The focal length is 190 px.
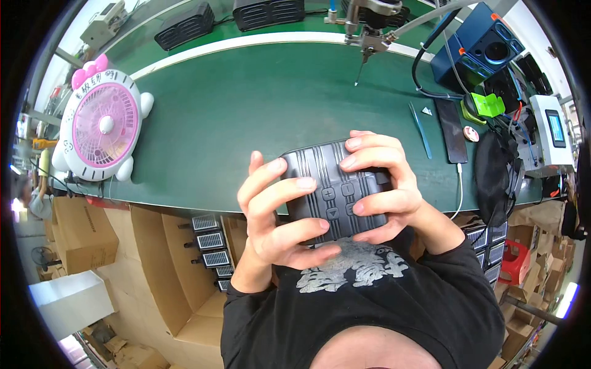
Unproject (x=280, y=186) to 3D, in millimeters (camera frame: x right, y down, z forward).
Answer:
(-15, 2, 129)

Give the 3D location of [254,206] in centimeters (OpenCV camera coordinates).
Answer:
(-3.5, 1.6, 13.6)

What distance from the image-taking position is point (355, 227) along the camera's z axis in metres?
0.16

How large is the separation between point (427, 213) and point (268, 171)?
9.47 inches

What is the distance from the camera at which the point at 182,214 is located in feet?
2.61

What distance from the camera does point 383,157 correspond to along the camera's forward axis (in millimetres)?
140

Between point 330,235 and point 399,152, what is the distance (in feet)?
0.30

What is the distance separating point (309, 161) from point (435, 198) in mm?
327

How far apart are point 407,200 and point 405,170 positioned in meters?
0.03

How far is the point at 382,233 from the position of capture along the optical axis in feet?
0.54

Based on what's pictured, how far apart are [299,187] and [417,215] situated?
0.642 feet

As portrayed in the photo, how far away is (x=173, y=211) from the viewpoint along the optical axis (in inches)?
29.11

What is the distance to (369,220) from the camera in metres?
0.16

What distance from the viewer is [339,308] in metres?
0.20

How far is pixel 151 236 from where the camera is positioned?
55.6 cm

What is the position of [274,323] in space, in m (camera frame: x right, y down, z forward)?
(-0.038, 0.191, 0.206)

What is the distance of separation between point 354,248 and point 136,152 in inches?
23.41

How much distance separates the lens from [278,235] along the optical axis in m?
0.13
